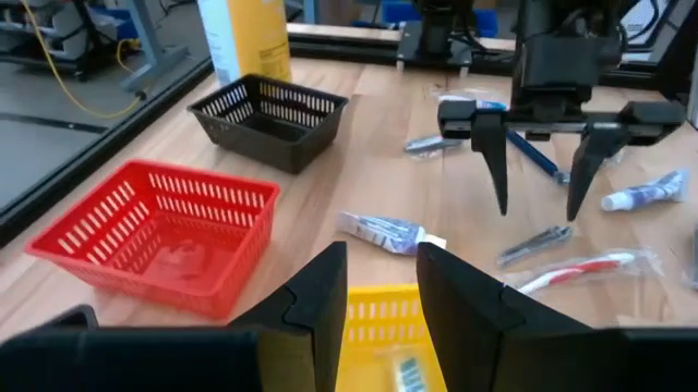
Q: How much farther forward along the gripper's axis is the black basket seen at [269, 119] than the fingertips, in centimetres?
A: 38.7 centimetres
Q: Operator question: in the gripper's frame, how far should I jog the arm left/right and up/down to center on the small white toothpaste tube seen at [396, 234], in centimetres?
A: Right by 2.8 centimetres and down by 7.9 centimetres
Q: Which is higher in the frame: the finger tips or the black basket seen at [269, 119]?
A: The black basket seen at [269, 119]
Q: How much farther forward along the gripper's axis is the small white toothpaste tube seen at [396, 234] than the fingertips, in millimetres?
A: 183 millimetres
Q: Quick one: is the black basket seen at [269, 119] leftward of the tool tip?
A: Yes
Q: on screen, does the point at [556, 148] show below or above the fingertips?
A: Above
